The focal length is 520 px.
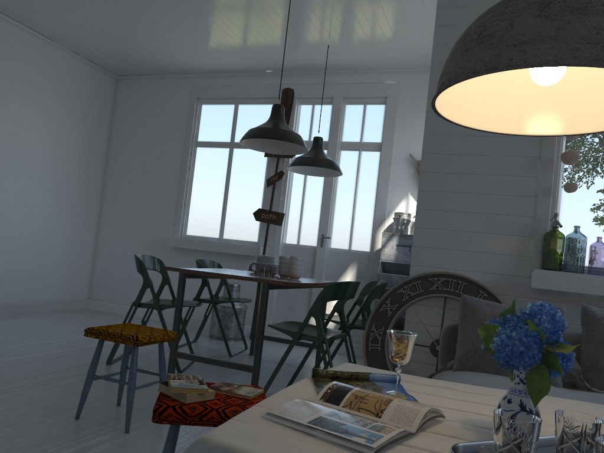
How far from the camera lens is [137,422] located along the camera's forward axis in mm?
3221

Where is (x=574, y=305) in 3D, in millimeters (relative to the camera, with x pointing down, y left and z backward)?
(488, -1919, -3686)

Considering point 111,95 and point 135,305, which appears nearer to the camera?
point 135,305

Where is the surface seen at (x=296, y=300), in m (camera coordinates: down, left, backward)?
(0.86, 0.07, -6.96)

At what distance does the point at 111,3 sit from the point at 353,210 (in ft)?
12.1

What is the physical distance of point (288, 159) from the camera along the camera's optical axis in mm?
7125

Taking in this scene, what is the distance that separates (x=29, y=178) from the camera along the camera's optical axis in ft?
22.7

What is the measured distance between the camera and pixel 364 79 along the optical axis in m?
6.84

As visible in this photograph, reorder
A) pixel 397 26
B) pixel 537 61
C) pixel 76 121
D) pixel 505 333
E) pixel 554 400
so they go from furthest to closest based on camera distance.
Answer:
1. pixel 76 121
2. pixel 397 26
3. pixel 554 400
4. pixel 505 333
5. pixel 537 61

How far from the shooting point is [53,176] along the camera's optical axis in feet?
23.9

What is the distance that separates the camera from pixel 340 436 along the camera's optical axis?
1.15 metres

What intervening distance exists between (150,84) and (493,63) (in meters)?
7.61

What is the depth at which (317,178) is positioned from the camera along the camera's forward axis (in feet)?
23.0

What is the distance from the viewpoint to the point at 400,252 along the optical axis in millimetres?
5843

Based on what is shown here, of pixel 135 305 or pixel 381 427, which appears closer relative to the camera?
pixel 381 427

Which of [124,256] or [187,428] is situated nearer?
[187,428]

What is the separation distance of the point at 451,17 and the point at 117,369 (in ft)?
13.2

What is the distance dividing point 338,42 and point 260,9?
3.47 feet

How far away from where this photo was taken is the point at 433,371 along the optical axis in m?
3.98

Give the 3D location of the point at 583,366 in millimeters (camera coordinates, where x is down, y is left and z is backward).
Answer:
(785, -1694, -3146)

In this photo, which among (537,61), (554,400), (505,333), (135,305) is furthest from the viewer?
(135,305)

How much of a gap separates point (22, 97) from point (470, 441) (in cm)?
713

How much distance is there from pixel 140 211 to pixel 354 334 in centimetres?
374
